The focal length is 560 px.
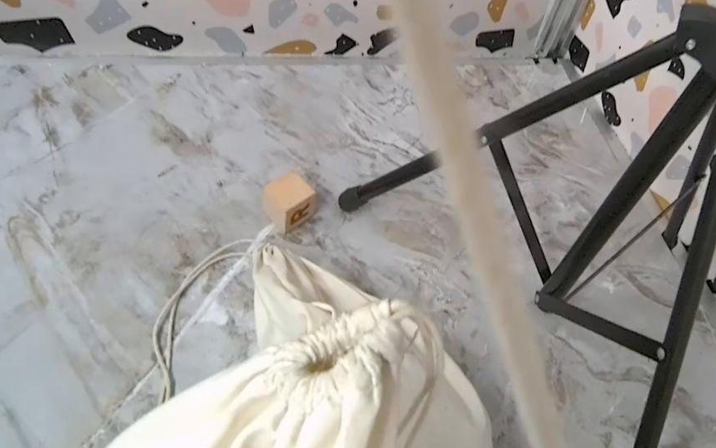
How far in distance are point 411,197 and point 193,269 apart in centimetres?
18.4

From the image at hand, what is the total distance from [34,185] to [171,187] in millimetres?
91

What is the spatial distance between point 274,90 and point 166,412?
16.76 inches

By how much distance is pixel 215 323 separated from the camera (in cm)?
42.8

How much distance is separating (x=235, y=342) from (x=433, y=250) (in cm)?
16.7

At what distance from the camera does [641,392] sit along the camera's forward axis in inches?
16.72

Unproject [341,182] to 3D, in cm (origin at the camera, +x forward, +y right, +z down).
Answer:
(51.2, -1.1, -3.5)

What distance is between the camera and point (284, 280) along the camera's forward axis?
0.44 metres

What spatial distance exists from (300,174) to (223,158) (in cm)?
6.4

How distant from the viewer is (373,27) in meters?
0.66

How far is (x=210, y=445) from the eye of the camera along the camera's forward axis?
161 millimetres

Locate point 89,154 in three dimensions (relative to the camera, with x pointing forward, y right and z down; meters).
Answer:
(0.500, -0.206, -0.054)

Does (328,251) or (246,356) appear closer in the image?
(246,356)

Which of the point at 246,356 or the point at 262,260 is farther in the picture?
the point at 262,260

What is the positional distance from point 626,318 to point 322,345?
0.39 metres

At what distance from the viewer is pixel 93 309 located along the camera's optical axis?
42.8cm

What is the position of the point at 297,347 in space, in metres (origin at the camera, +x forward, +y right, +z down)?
(0.165, -0.015, 0.031)

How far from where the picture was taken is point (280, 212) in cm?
46.1

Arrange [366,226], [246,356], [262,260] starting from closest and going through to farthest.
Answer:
[246,356] → [262,260] → [366,226]

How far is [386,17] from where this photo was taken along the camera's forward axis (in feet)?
2.13

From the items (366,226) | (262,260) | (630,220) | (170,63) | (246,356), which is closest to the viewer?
(246,356)

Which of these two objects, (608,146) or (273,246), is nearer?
(273,246)

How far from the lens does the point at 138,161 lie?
0.50m
